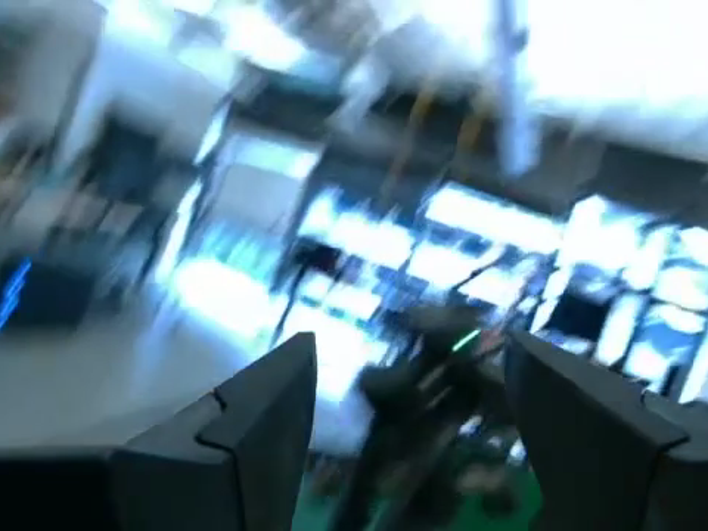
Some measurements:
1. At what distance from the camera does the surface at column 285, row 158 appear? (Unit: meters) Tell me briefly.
It's 4.59m away.
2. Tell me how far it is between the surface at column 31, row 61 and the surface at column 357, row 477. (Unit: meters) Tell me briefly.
It comes to 4.20m.
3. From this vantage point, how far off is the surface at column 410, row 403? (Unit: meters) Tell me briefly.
That's 0.37m.
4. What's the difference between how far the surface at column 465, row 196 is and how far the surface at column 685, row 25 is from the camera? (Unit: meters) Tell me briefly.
Just about 1.44m.
